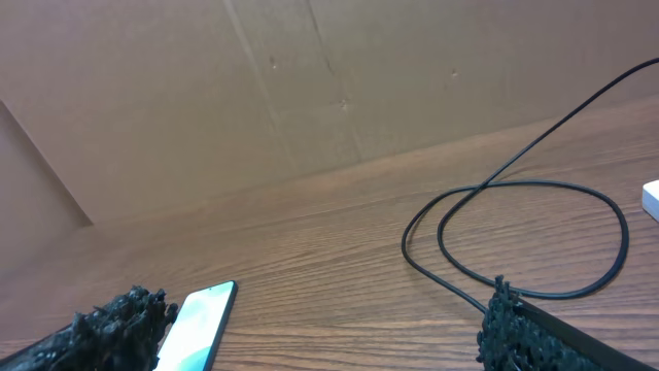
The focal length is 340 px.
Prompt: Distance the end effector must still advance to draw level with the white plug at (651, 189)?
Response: Approximately 20 cm.

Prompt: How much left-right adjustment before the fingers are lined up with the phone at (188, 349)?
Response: 15 cm to the left, more or less.

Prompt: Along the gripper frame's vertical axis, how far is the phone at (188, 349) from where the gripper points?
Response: The up/down offset of the phone at (188, 349) from the tool axis, in the gripper's own frame, is 24 cm down.

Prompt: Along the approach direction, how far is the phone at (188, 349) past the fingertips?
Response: 18 cm or so.

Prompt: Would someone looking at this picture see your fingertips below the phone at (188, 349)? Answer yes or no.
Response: No.

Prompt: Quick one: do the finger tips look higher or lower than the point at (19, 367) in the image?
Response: The finger tips are higher in the image.

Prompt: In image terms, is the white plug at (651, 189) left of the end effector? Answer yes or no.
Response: no

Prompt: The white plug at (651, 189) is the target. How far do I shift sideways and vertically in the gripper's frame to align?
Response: It's 29 cm to the right and 6 cm down in the gripper's frame.

